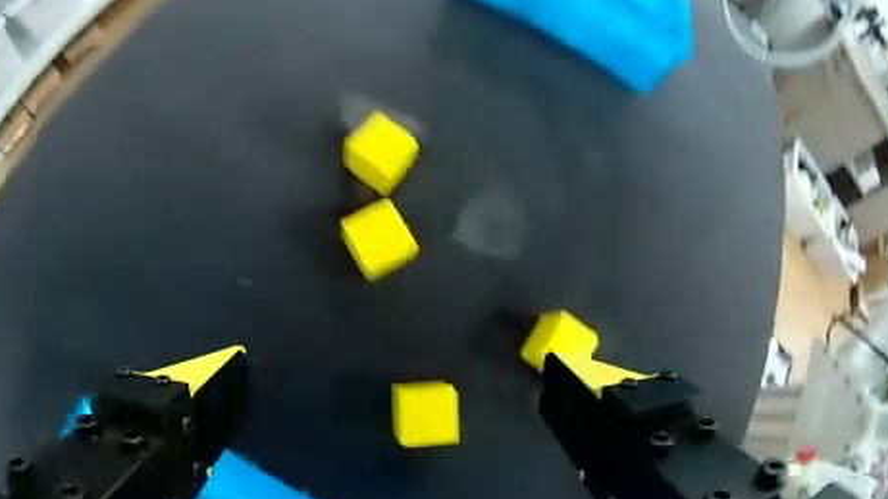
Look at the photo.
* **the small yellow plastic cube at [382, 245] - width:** 3.3 cm
